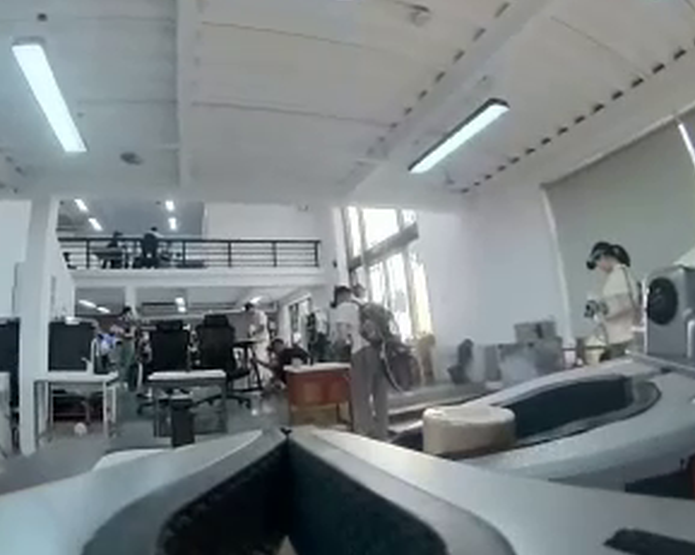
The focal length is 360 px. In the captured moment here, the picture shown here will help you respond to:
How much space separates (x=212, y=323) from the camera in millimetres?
4440

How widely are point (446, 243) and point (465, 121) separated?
308.3 centimetres

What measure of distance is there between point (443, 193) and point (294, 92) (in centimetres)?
308.8

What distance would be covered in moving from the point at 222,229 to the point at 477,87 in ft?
14.296

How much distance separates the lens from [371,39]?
224.0 cm

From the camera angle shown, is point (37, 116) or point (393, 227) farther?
point (393, 227)

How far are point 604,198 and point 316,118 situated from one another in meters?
3.312

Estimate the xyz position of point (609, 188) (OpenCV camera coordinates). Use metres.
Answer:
(2.968, -0.952, 3.690)

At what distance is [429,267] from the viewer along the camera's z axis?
19.873 feet

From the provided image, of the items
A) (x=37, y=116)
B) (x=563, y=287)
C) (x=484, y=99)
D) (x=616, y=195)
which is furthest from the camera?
(x=563, y=287)

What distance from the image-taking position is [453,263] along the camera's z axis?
5678 millimetres

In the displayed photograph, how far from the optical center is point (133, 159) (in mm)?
2607

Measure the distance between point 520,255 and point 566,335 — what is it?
45.41 inches

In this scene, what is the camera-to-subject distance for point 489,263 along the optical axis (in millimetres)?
5118

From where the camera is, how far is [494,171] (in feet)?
15.667

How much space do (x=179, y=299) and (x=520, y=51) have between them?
19.760 ft

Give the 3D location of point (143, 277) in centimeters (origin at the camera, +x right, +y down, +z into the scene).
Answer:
(-334.9, 2.1, 537.6)

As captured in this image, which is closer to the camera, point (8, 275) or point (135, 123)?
point (135, 123)

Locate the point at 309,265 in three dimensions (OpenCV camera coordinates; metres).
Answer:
(-0.638, -0.201, 6.061)

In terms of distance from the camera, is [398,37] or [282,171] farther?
[282,171]

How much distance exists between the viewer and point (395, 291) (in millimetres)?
5916

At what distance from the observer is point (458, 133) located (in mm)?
2972

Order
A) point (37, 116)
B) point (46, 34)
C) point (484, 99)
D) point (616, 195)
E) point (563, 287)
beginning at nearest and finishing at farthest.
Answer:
1. point (46, 34)
2. point (37, 116)
3. point (484, 99)
4. point (616, 195)
5. point (563, 287)
